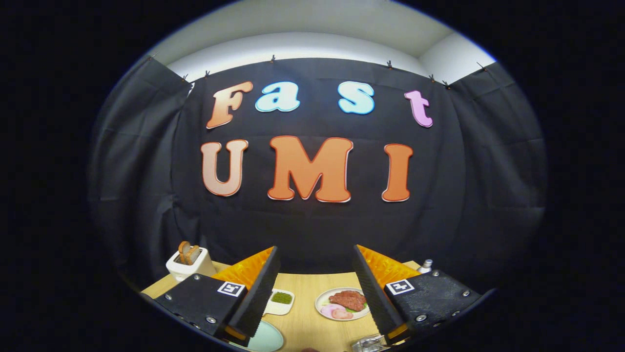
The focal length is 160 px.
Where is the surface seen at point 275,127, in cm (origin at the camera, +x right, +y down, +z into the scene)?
(-18.5, -28.5, 67.5)

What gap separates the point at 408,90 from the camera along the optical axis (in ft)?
2.137

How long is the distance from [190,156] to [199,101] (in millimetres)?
417

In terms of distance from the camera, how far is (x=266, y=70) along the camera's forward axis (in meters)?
0.679

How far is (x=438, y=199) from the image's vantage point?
2.238 ft

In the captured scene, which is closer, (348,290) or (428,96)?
(348,290)

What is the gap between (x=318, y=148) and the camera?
67.3 cm

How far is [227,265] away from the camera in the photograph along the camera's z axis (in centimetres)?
60.0

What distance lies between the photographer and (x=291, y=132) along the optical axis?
673mm

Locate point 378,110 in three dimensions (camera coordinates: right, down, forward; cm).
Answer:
(29.9, -39.4, 66.1)

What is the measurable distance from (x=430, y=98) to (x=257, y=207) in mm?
1196

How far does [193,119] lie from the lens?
690 millimetres

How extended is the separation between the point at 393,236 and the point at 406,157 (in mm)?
453

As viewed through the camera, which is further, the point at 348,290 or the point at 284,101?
the point at 284,101

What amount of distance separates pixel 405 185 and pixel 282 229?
0.617m

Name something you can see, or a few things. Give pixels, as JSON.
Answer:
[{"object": "wooden table", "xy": [304, 305]}]

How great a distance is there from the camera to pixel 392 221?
68.7 cm
